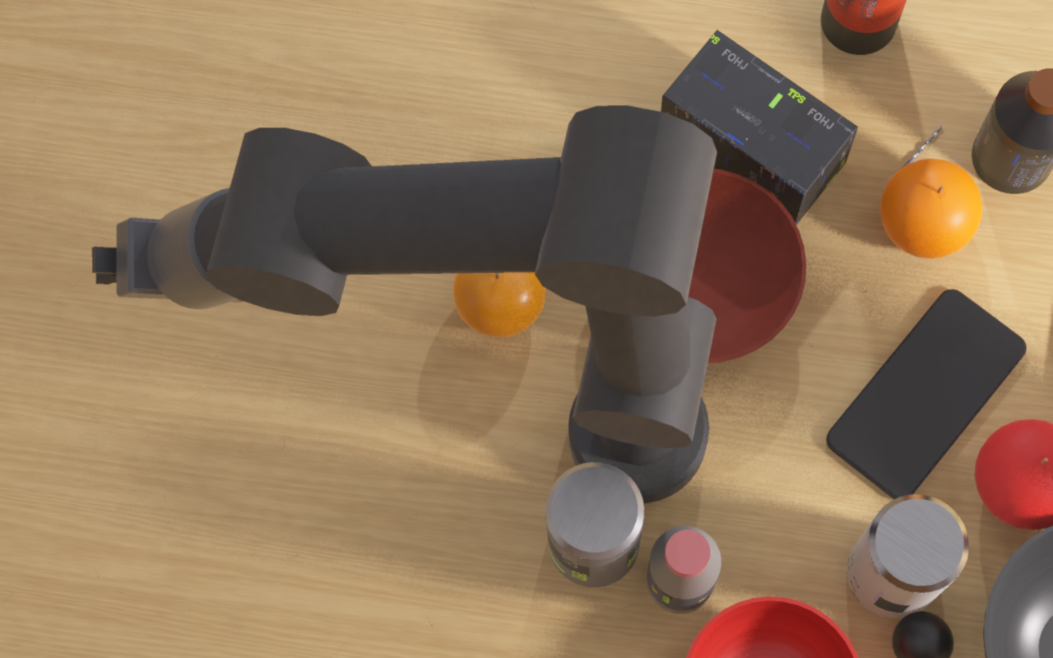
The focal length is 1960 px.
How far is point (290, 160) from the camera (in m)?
1.081
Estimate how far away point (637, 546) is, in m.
1.361
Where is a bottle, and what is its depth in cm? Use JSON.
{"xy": [683, 569], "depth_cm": 129.9}
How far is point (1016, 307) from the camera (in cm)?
146.2
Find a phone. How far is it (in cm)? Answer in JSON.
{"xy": [925, 394], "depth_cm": 143.6}
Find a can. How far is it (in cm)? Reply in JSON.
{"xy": [594, 524], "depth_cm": 130.0}
